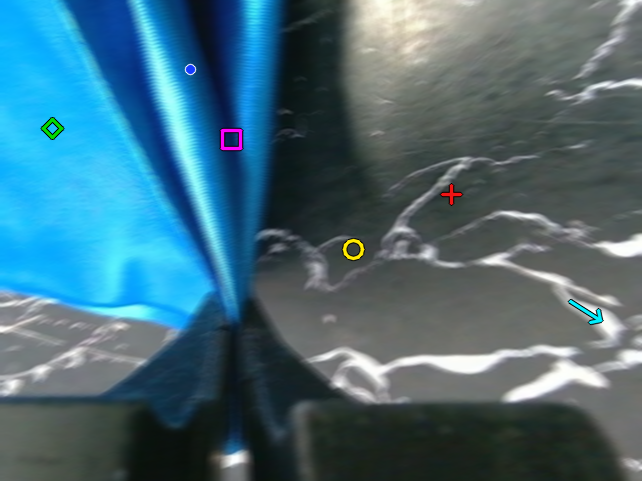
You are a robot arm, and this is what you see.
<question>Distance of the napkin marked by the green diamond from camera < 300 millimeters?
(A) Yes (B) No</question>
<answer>A</answer>
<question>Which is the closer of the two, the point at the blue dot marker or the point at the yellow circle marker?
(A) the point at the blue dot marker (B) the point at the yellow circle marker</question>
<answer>A</answer>
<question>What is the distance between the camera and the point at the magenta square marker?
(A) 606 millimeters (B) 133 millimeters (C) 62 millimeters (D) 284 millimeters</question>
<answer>B</answer>
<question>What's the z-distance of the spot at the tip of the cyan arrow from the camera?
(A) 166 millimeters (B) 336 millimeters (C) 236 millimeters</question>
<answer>A</answer>
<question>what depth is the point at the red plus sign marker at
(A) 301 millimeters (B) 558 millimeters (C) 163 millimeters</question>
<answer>C</answer>
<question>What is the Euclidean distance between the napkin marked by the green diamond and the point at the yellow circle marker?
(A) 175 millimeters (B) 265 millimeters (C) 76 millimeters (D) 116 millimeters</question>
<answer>D</answer>
